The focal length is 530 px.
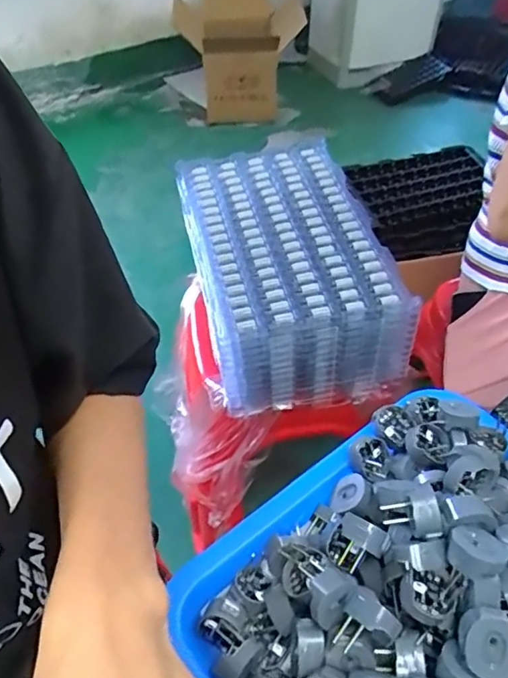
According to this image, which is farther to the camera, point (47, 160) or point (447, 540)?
point (447, 540)

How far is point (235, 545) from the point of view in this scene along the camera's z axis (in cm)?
32.9

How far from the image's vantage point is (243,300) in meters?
0.625

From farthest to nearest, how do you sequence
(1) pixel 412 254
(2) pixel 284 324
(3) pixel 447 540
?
(1) pixel 412 254, (2) pixel 284 324, (3) pixel 447 540

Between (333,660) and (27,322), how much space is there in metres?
0.225

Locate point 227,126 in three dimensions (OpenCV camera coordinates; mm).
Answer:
(-105, -852, 2141)

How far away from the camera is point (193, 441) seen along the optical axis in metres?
0.826

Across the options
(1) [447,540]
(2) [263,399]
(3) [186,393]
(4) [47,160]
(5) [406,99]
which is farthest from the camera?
(5) [406,99]

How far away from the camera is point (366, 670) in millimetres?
264

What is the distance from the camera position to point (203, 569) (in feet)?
1.050

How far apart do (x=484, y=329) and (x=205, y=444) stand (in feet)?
1.407

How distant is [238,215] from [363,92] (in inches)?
87.98

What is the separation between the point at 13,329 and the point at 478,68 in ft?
7.906

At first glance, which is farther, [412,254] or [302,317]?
[412,254]

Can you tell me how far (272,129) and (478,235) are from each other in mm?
1631

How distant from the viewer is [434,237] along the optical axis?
108.7 centimetres

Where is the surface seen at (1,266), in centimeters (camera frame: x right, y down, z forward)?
(-10.7, -3.0, 22.6)

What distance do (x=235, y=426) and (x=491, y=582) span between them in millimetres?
496

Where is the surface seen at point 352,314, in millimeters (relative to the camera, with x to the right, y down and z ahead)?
(113, -28, 610)

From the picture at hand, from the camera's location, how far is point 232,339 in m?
0.597

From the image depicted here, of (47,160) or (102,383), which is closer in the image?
(47,160)

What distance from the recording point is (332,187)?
0.755 m

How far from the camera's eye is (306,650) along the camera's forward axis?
11.01 inches
